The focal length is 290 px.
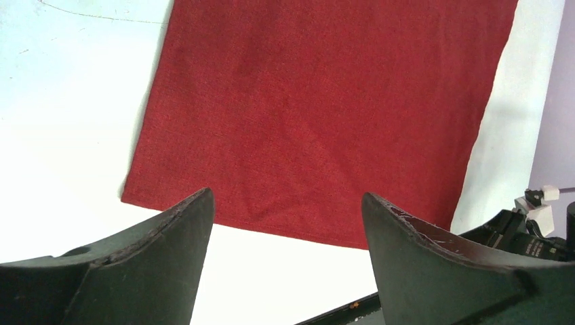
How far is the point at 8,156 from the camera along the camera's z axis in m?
0.18

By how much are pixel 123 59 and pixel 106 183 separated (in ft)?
0.30

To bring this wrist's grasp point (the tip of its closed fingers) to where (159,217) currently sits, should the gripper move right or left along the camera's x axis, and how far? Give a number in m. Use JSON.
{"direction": "left", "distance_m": 0.045}

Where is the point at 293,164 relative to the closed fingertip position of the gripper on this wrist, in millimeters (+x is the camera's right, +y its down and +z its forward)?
(6, -17, 153)

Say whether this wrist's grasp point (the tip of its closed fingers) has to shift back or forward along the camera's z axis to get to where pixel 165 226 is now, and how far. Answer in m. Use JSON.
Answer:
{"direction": "back", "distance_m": 0.053}

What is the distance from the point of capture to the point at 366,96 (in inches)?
13.42

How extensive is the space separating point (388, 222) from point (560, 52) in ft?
2.65

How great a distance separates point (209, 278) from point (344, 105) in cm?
22.8

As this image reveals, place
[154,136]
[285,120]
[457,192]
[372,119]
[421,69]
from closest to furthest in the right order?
[154,136] < [285,120] < [372,119] < [421,69] < [457,192]

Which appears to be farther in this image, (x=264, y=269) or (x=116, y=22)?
(x=264, y=269)

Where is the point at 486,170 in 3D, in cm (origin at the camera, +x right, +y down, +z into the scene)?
(37.0, 1.2, 54.1)

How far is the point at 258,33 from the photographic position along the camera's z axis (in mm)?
258

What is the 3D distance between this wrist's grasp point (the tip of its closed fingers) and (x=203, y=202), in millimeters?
41

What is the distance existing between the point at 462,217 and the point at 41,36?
608 millimetres

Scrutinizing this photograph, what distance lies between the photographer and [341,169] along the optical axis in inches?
13.36

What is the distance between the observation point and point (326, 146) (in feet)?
1.05

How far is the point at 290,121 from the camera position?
0.29 meters

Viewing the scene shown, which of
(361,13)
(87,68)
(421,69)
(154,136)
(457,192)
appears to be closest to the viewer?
(87,68)

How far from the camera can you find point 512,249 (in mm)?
394

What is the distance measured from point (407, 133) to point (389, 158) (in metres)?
0.04

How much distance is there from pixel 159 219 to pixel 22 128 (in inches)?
6.16

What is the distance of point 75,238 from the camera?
21.1cm

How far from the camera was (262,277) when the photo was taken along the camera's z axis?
1.010ft

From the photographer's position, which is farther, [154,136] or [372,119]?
[372,119]

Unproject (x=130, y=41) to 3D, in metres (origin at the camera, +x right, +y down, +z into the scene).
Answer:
(-0.115, -0.089, 0.209)

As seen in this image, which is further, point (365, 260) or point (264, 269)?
point (365, 260)

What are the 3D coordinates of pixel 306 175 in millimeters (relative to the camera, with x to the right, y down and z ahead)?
(19, 12, 314)
